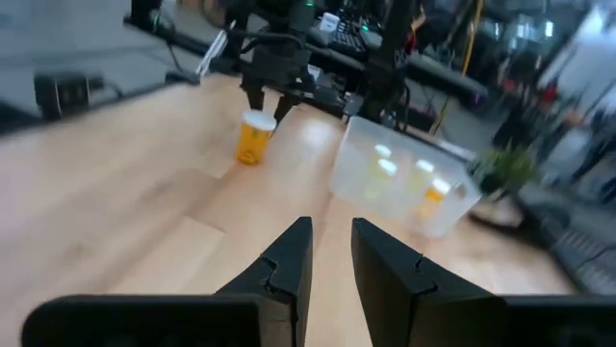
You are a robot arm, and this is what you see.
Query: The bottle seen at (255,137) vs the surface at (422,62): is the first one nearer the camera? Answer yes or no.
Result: yes
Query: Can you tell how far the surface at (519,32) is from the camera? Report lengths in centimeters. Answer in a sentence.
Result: In camera coordinates, the surface at (519,32) has a depth of 397.8 cm.
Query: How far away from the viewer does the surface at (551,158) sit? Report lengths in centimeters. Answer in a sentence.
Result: The range from the camera to the surface at (551,158) is 367.3 cm.
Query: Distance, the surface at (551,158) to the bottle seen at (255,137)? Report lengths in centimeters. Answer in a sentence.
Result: Taking depth into account, the surface at (551,158) and the bottle seen at (255,137) are 442.1 cm apart.
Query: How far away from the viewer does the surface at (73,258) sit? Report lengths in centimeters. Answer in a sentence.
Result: The picture puts the surface at (73,258) at a depth of 23.8 cm.
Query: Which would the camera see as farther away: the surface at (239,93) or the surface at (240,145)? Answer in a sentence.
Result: Between the surface at (239,93) and the surface at (240,145), the object deeper in the scene is the surface at (239,93).
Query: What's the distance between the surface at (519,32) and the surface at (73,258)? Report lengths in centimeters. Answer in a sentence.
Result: The surface at (519,32) and the surface at (73,258) are 511.6 cm apart.
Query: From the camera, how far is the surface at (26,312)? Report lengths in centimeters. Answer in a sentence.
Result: The distance between the lens and the surface at (26,312) is 19.9 cm.
